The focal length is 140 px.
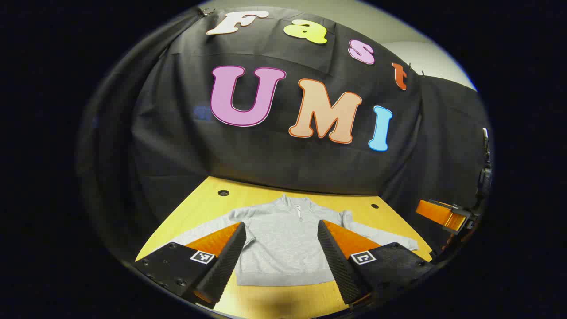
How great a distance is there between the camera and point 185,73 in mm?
413

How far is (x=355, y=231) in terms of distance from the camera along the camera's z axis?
0.436 metres

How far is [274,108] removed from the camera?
1.809 feet

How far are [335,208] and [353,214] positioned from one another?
10.6cm

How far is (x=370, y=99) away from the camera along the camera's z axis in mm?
557

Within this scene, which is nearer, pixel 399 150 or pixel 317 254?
pixel 317 254

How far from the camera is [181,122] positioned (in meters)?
0.529

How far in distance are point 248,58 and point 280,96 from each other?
0.841ft

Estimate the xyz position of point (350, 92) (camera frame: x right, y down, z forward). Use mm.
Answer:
(316, -374, 536)

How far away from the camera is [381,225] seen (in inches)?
19.96

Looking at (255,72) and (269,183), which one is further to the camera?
(269,183)

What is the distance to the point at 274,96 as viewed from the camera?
1.728 ft

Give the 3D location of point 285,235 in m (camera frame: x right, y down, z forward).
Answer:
(0.009, 0.292, 0.437)

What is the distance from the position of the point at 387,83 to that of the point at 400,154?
1.717 feet

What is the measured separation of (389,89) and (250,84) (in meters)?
0.740

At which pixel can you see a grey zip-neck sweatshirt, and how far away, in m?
(283, 243), 0.396 m

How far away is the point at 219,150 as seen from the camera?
24.86 inches

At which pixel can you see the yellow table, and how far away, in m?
[257, 196], 0.652 m

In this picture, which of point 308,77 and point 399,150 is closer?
point 308,77
